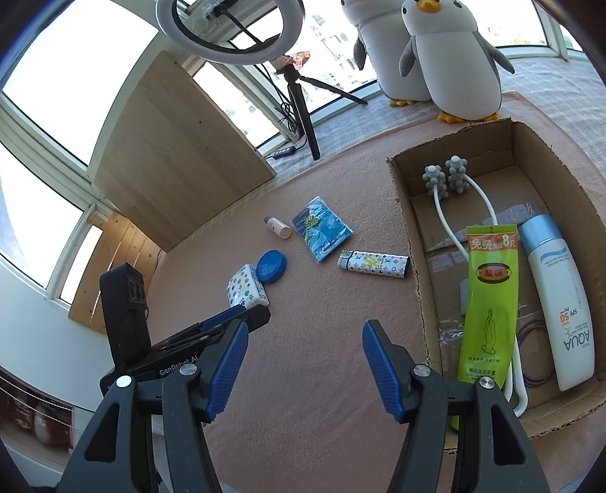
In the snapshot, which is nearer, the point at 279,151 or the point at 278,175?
the point at 278,175

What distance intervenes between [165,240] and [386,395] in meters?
0.83

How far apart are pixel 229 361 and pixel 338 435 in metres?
0.17

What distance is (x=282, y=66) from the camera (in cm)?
30.9

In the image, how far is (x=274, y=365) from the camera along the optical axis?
26.4 cm

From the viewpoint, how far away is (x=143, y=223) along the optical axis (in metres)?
0.66

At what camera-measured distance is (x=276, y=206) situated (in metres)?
0.42

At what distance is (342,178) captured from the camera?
0.35 metres

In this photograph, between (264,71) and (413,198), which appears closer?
(413,198)

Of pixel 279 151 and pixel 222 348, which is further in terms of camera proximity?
pixel 279 151

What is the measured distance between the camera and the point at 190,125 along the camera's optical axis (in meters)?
0.40

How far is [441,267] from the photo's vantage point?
0.19 metres

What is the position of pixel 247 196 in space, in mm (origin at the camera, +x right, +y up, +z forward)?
(-137, 160, 534)

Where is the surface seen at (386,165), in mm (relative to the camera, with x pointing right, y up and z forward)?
(118, 141, 302)

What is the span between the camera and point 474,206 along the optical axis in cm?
19.0

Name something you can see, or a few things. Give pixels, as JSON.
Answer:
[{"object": "box", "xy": [411, 265]}]

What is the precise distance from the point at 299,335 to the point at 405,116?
15.66 inches

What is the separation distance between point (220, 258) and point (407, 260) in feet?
1.23
